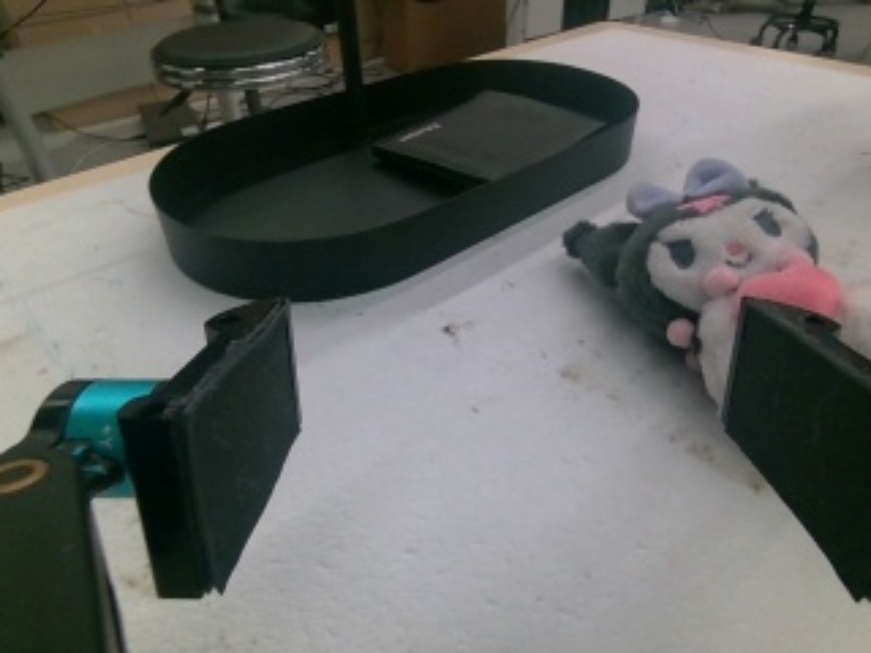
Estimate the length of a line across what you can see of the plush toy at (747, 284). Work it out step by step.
Physical span ≈ 5.8 cm
Opposite edges: (683, 348), (807, 225)
Span in pixels = √((807 − 683)² + (348 − 225)²) = 175 px
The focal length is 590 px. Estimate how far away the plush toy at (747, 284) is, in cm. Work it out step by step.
Distance = focal length × physical span ÷ span in pixels = 590 × 5.8 ÷ 175 = 19.6 cm
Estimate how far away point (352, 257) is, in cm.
24.4
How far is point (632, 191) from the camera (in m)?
0.24
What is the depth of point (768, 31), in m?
2.33
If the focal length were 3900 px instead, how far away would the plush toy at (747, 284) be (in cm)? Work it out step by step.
Distance = focal length × physical span ÷ span in pixels = 3900 × 5.8 ÷ 175 = 129.3 cm
